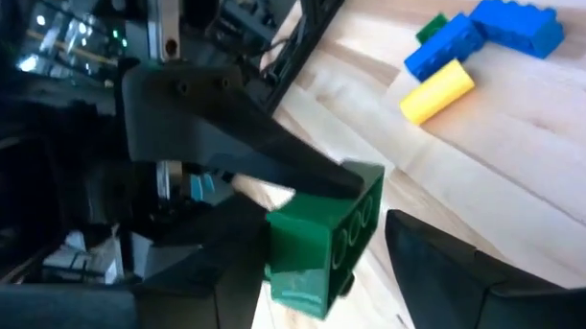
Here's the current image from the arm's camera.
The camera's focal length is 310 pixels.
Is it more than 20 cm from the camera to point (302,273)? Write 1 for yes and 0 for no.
0
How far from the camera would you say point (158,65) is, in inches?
4.5 in.
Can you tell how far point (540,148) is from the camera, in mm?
215 mm.
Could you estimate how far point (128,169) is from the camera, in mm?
132 mm.
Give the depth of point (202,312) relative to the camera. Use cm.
5.2 cm.
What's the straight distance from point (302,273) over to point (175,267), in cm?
4.3 cm.
